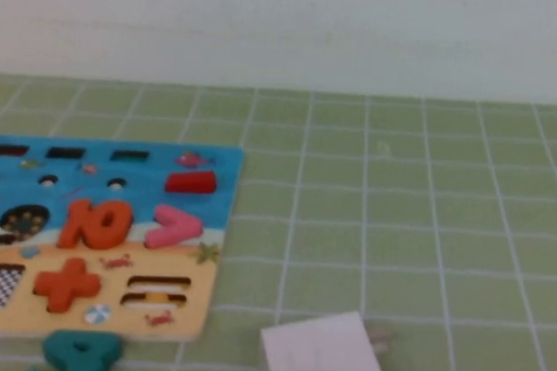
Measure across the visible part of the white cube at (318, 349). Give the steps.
Real span ≈ 5.5 cm
Endpoints: (262, 349), (372, 349)
Span in pixels = 372 - 262 = 110 px
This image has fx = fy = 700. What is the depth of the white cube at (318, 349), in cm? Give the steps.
Distance from the camera = focal length * real span / span in pixels = 700 * 5.5 / 110 = 35.0 cm
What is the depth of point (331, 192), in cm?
51.2
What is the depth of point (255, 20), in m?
0.60
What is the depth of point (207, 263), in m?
0.43
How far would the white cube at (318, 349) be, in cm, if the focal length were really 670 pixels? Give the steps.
Distance from the camera = focal length * real span / span in pixels = 670 * 5.5 / 110 = 33.5 cm
